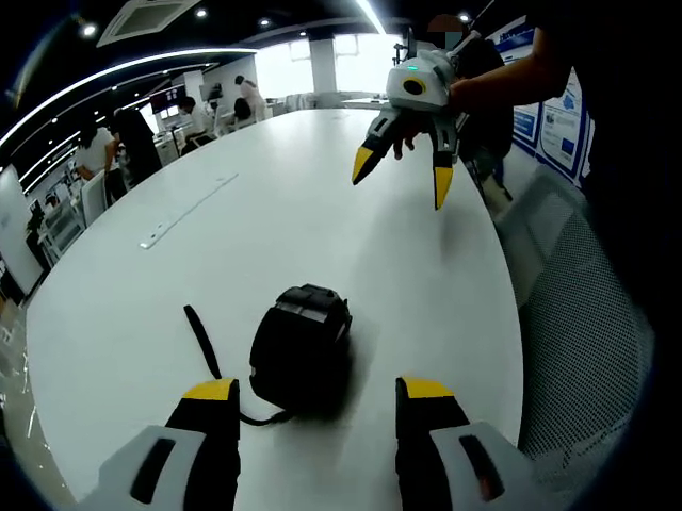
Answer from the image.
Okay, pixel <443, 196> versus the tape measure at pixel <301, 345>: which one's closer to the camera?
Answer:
the tape measure at pixel <301, 345>
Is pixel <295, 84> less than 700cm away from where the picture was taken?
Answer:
yes
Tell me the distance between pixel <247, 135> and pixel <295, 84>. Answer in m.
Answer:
4.059m
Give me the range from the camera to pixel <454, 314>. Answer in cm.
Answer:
20.7cm
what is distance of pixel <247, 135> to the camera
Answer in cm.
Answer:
97.8cm
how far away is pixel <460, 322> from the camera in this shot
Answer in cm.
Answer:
20.0cm
